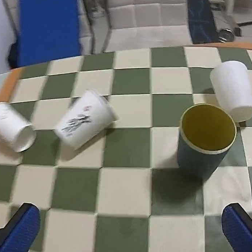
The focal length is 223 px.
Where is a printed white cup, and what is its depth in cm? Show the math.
Location: (85, 122)
Endpoints: (59, 138), (106, 101)
Apparent size = √((106 − 59)² + (138 − 101)²) = 60 px
Real size ≈ 9.5 cm
Distance from the camera = focal length × real size ÷ apparent size = 223 × 9.5 ÷ 60 = 35.3 cm
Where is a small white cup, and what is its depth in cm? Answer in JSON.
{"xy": [8, 126], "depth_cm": 35.3}
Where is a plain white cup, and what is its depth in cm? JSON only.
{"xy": [233, 90], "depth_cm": 33.1}
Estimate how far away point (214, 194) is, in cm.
31.5
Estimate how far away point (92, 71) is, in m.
0.47
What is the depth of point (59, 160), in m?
0.37
